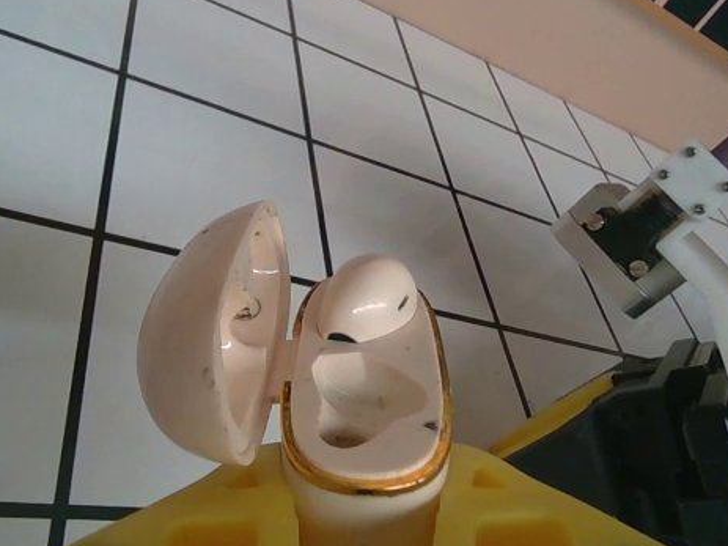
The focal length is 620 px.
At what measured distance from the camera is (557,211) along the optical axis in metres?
0.446

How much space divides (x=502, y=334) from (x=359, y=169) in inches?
4.63

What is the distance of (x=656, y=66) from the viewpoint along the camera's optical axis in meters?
0.589

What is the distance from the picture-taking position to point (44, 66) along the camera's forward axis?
0.861 ft

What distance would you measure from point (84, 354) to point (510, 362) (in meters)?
0.201

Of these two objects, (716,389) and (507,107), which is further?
(507,107)

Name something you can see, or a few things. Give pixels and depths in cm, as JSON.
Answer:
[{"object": "open beige gold-rimmed case", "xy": [365, 414], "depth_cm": 8.5}]

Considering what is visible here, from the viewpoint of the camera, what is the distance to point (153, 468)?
7.40 inches

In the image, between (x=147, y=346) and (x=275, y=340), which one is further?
(x=275, y=340)

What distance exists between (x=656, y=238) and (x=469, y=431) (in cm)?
12.1

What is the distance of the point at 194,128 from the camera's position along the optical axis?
0.955 ft

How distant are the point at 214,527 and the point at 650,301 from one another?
16.4 centimetres

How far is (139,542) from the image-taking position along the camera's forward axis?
6.6 cm

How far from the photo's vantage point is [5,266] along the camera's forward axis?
0.200 metres

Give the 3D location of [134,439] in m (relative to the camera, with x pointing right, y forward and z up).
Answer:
(-0.071, 0.190, -0.051)

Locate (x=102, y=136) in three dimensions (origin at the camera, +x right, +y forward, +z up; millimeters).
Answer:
(-110, 257, 58)

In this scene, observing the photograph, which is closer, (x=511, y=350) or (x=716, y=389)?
(x=716, y=389)

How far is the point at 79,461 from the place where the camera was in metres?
0.177
